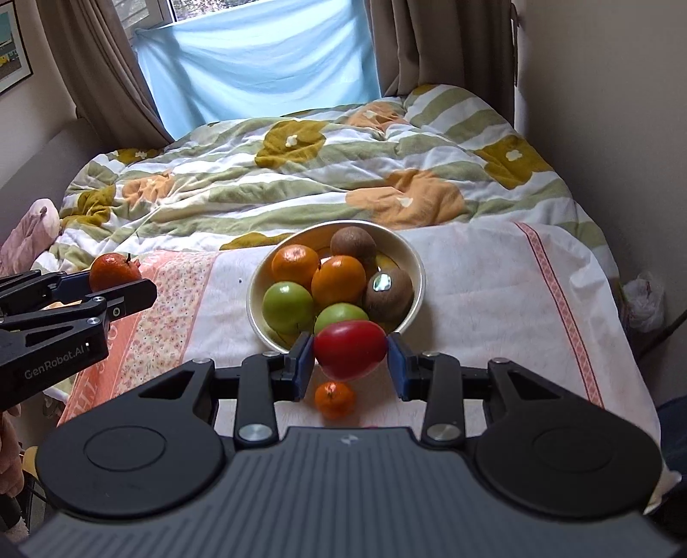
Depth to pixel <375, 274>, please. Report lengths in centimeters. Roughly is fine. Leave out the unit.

37

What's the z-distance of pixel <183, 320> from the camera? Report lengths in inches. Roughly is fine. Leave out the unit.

15

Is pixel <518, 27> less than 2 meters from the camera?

Yes.

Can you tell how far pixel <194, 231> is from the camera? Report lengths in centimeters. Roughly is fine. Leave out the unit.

85

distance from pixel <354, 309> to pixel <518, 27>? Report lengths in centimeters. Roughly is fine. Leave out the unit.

138

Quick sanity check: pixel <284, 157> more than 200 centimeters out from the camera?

No.

